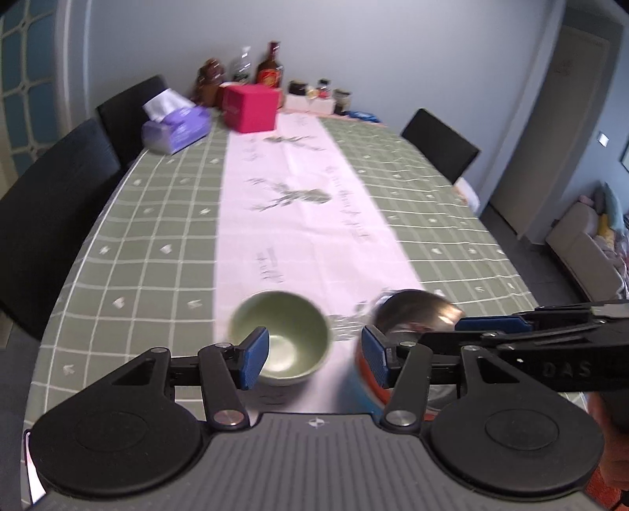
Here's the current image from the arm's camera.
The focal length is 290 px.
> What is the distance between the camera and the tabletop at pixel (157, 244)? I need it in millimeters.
around 373 millimeters
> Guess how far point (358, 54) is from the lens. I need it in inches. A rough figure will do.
around 36 inches
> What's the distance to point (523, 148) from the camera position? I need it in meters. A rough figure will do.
around 2.04 meters
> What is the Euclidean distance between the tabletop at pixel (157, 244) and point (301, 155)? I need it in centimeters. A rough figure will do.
around 41 centimeters
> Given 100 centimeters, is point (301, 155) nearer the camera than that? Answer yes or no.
yes
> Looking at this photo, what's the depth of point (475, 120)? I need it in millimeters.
around 1182 millimeters
